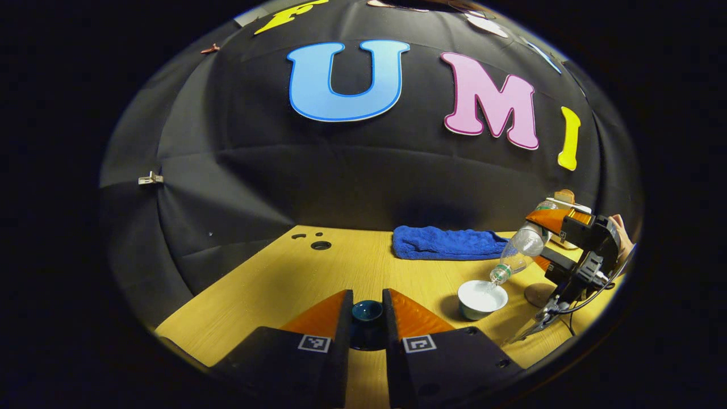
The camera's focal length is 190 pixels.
Does point 229,170 lie beyond 0.2 metres of the camera?
Answer: Yes.
is point 435,236 further away than 0.3 metres from cam
Answer: Yes.
I'm checking: point 444,87 further than 0.2 metres from the camera?
Answer: Yes.
